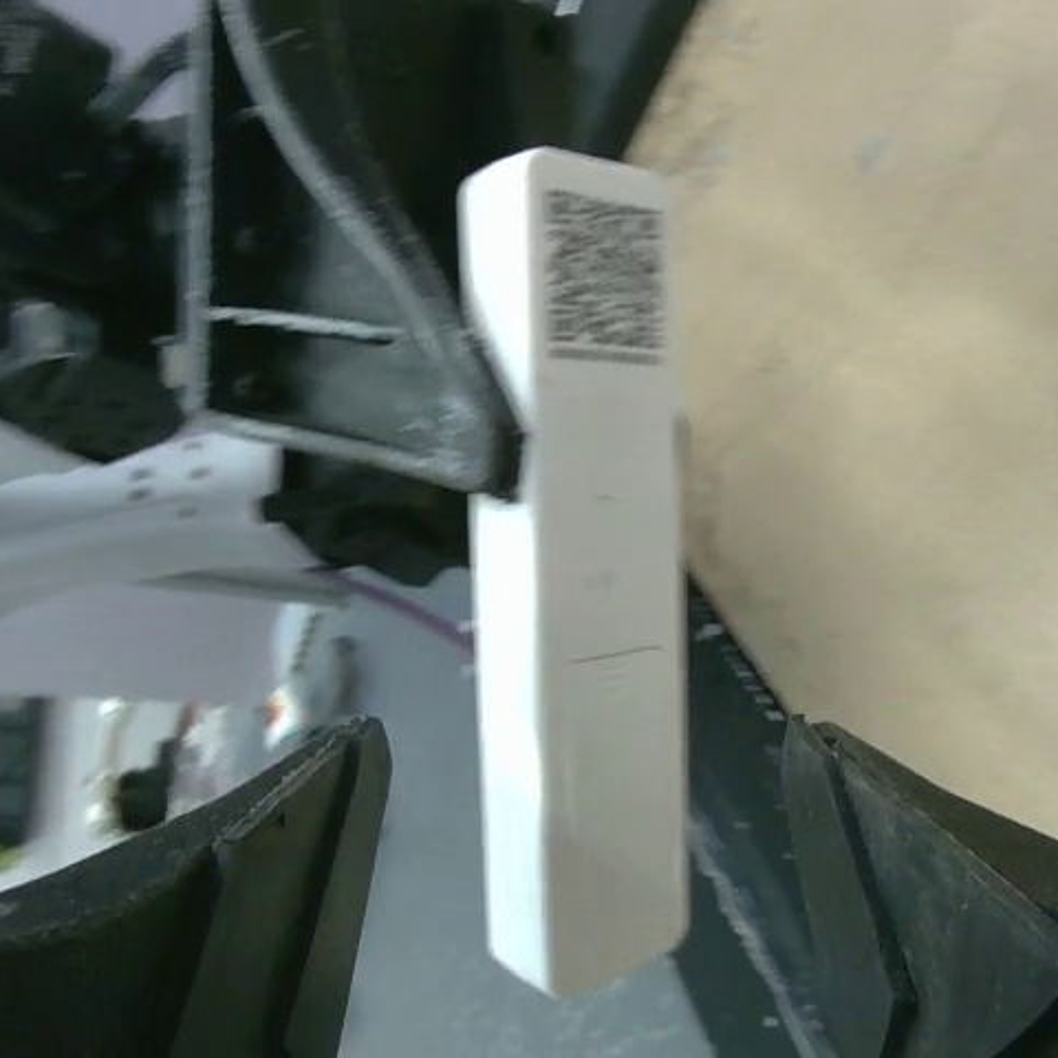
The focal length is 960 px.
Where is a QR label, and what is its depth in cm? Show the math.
Pixel: (602, 232)
Opposite edges: (605, 201), (605, 360)
Apparent size = 360 - 201 = 159 px
Real size ≈ 2.7 cm
Depth = focal length * real size / apparent size = 960 * 2.7 / 159 = 16.3 cm
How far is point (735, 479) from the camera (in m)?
0.403
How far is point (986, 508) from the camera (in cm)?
29.4
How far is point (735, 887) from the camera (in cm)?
35.9
